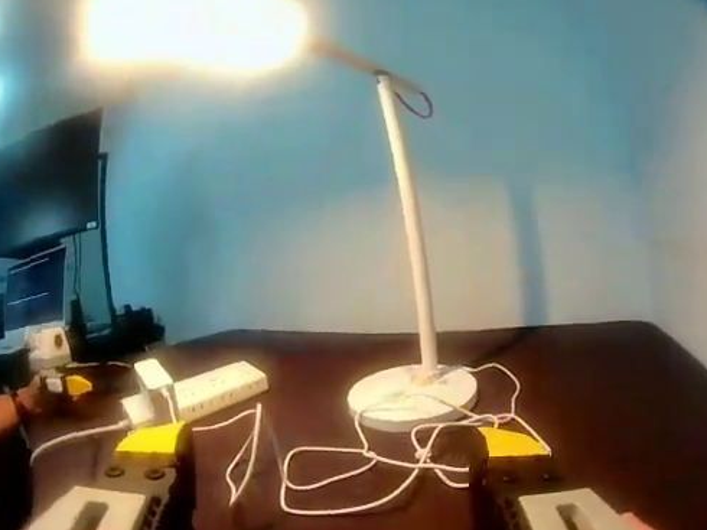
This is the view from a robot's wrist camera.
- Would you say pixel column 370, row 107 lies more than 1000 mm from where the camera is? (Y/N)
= N
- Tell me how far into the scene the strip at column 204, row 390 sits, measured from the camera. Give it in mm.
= 327
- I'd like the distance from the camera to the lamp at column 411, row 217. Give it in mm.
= 332
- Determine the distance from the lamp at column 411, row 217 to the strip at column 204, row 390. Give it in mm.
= 328
